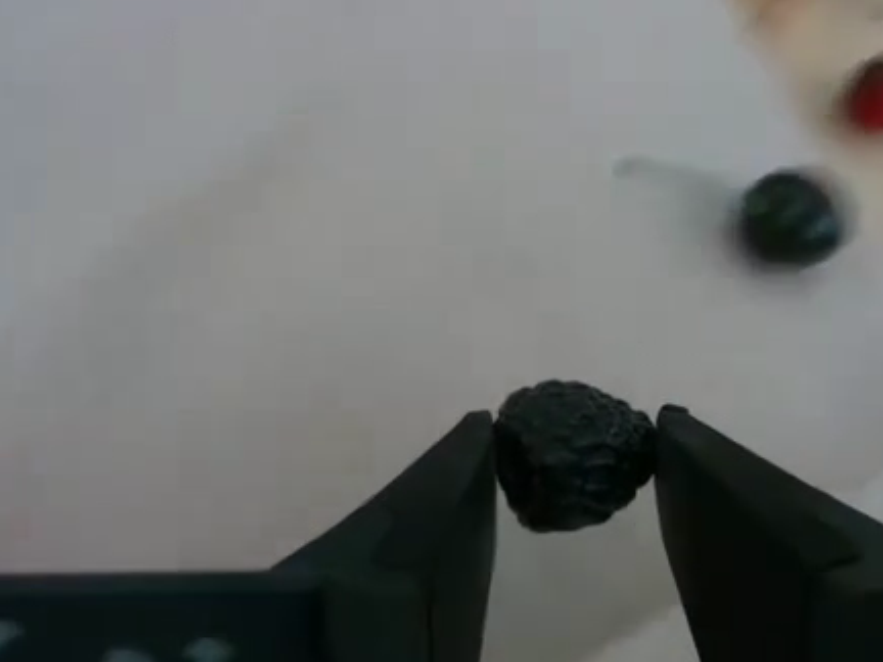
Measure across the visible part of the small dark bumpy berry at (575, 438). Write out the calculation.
Actual span ≈ 2.3 cm
Edge pixels: (575, 383), (575, 530)
Span in pixels = 530 − 383 = 147 px
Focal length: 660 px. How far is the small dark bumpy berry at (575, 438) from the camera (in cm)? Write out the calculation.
Depth = focal length × actual span / span in pixels = 660 × 2.3 / 147 = 10.3 cm
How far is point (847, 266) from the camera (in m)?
0.173
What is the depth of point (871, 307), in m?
0.170
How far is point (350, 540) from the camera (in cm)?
6.4
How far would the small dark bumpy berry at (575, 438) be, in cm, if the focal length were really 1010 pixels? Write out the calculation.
Depth = focal length × actual span / span in pixels = 1010 × 2.3 / 147 = 15.8 cm
